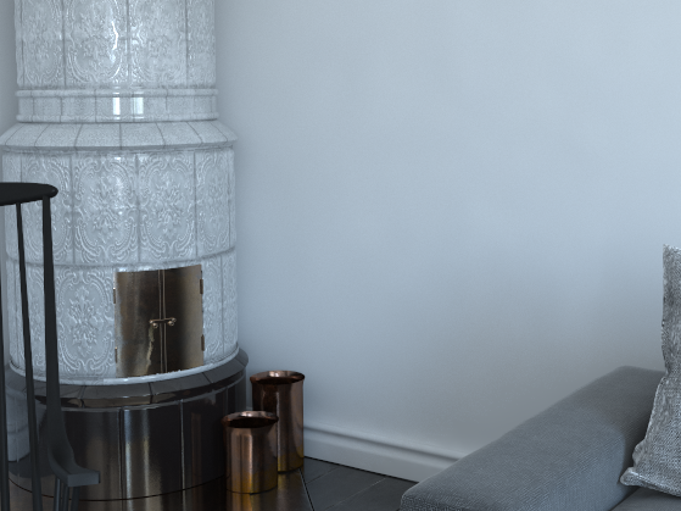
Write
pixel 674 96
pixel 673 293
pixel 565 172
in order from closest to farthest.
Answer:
pixel 673 293
pixel 674 96
pixel 565 172

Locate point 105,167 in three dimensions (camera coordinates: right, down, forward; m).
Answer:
(-0.67, -0.25, 3.06)

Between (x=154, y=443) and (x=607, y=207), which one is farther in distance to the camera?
(x=154, y=443)

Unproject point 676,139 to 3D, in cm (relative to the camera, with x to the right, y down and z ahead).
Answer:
(85, -29, 268)

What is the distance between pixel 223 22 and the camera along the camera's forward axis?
352 centimetres

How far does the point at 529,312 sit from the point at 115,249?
1190 mm

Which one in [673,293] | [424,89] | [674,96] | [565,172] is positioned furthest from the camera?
[424,89]

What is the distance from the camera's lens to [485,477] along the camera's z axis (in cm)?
193

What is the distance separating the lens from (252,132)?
138 inches

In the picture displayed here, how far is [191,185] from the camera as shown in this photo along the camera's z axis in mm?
3180

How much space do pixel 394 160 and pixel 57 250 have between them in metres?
1.01

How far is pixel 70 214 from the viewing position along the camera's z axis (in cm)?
310

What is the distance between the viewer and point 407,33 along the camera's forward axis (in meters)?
3.11

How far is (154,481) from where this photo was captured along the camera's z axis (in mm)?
3207

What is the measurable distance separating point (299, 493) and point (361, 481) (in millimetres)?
206

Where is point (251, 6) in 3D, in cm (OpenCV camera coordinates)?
(-29, -80, 344)

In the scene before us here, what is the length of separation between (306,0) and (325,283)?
2.92ft

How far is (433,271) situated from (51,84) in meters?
1.23

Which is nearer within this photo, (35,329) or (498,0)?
(498,0)

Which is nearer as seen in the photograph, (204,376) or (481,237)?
(481,237)

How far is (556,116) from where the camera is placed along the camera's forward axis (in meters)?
2.87

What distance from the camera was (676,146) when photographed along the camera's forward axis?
2682 mm

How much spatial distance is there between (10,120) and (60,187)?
0.53 meters
